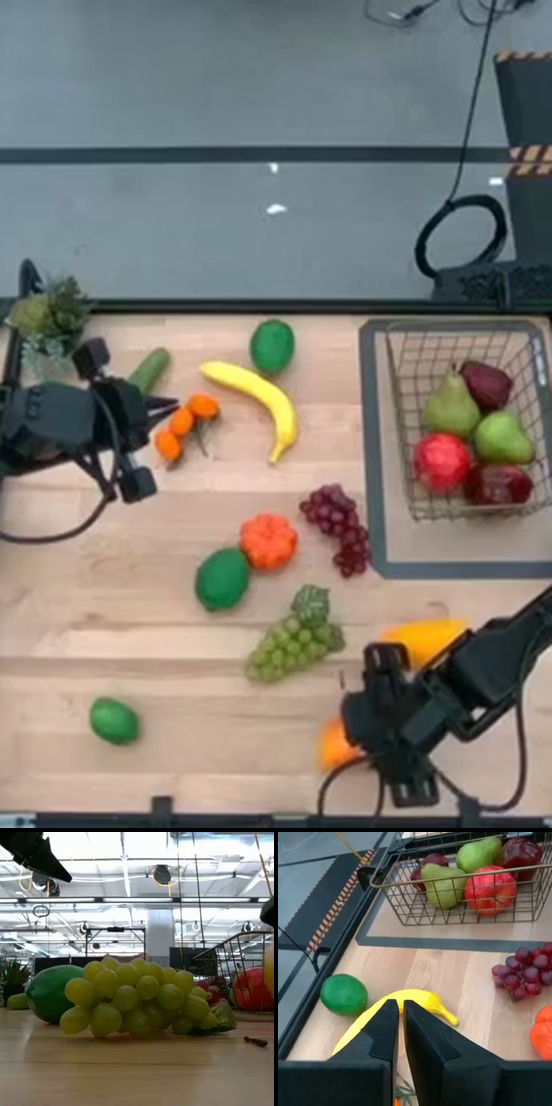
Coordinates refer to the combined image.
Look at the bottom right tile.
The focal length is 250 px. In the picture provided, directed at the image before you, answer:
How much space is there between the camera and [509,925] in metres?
0.45

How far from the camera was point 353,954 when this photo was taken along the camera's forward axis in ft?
1.63

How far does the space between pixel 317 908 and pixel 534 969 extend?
2.28m

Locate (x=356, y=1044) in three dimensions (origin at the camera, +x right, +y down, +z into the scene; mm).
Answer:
(-16, 21, 66)

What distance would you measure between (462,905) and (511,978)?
21.1cm

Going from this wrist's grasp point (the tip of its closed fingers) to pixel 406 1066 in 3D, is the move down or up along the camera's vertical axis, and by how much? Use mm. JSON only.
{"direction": "down", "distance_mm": 112}

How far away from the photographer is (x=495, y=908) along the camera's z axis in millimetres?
430

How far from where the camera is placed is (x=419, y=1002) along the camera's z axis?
0.36 meters

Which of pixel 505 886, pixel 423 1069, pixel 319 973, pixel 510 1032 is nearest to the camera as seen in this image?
pixel 423 1069

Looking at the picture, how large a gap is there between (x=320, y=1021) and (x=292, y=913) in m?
2.30

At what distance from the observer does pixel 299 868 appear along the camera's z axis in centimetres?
299.0

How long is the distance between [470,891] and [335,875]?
250.2cm

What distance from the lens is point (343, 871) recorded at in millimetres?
2579

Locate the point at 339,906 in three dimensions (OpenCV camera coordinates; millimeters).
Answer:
(-685, -567, 2152)

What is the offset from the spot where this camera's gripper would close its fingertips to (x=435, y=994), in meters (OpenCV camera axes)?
(0.034, 0.017, 0.259)

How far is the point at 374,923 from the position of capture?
53.9 cm

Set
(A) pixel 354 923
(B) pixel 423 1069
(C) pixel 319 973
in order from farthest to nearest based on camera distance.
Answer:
1. (A) pixel 354 923
2. (C) pixel 319 973
3. (B) pixel 423 1069

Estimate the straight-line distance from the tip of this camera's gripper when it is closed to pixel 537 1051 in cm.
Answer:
23.3

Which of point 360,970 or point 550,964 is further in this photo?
point 360,970

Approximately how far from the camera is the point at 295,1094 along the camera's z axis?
34mm

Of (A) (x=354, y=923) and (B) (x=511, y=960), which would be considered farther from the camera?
(A) (x=354, y=923)

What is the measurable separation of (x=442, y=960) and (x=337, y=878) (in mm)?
2450

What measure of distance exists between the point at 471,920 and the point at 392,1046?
435 millimetres

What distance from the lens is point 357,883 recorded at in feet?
7.58

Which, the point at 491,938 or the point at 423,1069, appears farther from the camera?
the point at 491,938

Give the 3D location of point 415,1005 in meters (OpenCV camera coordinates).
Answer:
(0.000, 0.015, 0.102)

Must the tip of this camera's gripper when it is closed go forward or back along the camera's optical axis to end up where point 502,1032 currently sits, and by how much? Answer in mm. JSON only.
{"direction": "forward", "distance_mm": 228}
